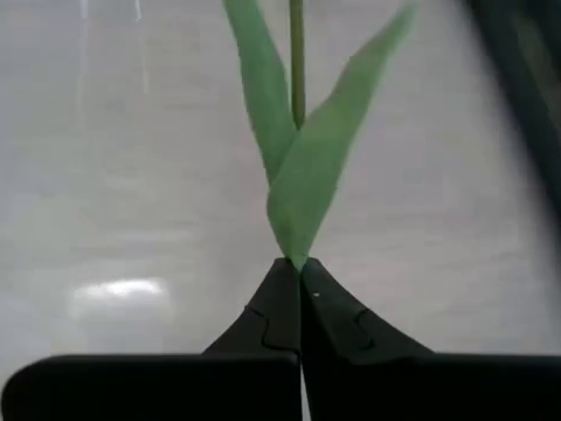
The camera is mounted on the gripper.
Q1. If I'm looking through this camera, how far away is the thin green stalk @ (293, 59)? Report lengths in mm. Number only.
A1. 229

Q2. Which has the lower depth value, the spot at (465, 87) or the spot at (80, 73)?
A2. spot at (80, 73)

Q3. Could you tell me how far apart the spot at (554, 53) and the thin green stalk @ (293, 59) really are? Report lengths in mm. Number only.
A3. 176

